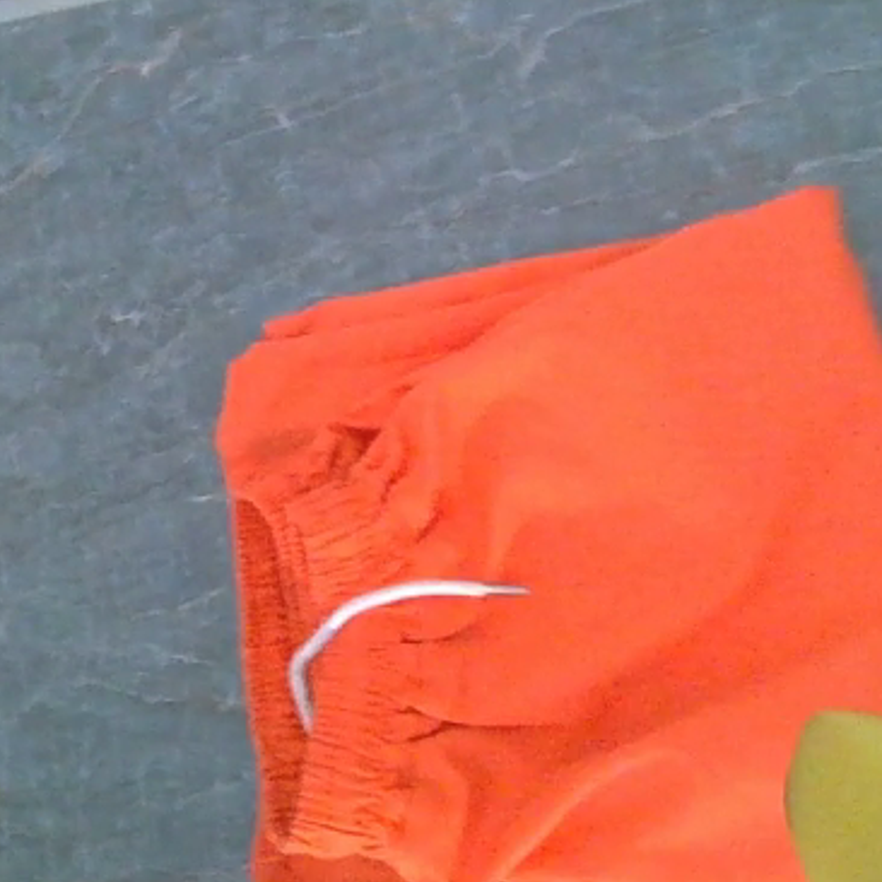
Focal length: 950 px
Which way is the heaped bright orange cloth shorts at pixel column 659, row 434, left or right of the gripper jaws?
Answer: right
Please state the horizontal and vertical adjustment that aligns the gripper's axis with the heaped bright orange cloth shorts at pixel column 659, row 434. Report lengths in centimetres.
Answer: 12 centimetres to the right, 9 centimetres down
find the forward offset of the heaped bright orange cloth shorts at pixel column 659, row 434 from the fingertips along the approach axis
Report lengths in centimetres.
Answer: 23 centimetres
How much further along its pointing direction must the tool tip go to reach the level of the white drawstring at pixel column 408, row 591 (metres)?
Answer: 0.22 metres
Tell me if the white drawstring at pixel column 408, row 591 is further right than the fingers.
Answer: yep
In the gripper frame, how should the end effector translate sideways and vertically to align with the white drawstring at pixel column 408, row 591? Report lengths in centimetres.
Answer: 4 centimetres to the right, 15 centimetres down
